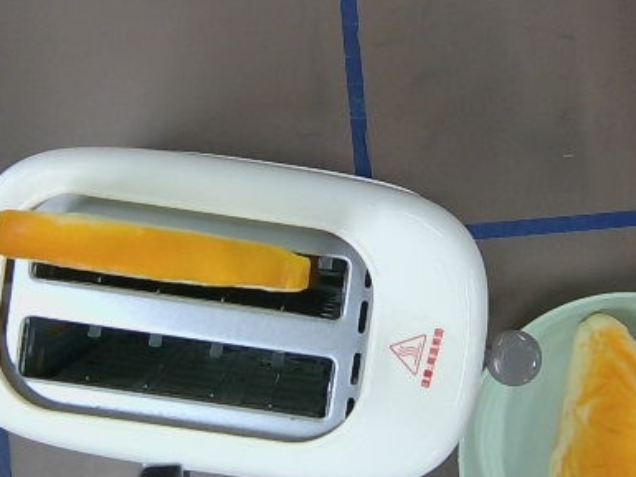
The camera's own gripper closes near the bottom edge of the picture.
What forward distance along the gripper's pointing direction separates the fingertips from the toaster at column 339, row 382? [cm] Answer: 15.6
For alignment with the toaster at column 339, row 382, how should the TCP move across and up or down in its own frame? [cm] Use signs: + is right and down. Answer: [-1.9, 3.6]
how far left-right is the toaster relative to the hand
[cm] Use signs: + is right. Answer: -1.9
